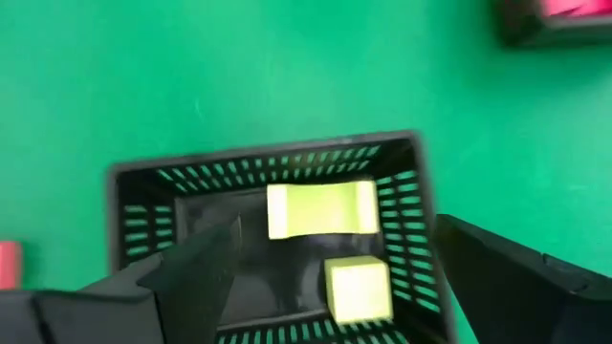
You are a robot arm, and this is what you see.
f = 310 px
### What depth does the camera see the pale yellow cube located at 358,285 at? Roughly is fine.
Close to 6 in.

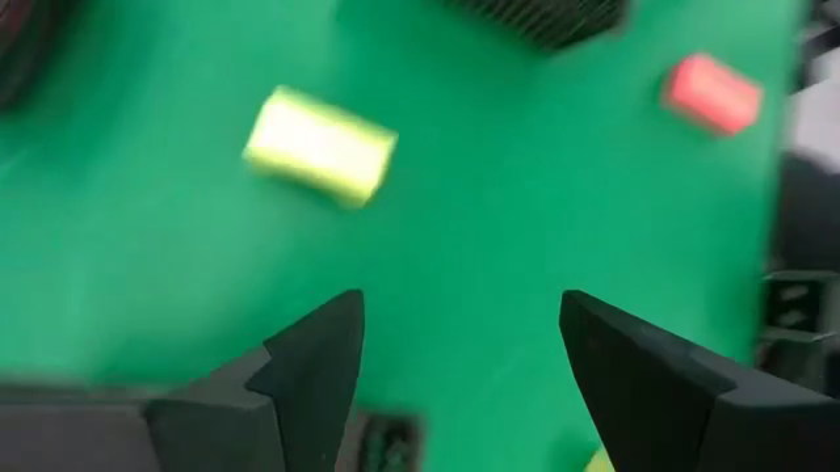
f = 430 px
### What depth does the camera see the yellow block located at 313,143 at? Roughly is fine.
Close to 9 in.

